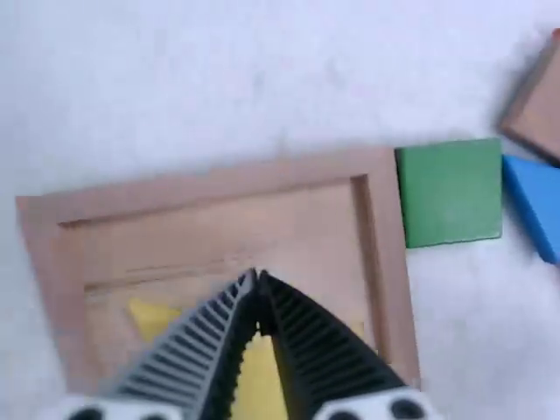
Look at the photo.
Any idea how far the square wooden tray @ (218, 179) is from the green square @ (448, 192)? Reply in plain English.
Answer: Estimated: 0.076 metres.
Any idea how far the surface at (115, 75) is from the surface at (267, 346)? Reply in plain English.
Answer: Estimated: 0.100 metres.
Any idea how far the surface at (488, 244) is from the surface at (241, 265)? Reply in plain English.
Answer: Estimated: 0.089 metres.
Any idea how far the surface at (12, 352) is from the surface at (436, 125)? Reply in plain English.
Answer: Estimated: 0.161 metres.
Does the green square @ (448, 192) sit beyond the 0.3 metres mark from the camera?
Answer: no
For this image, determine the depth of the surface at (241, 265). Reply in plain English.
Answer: 0.133 metres, roughly.
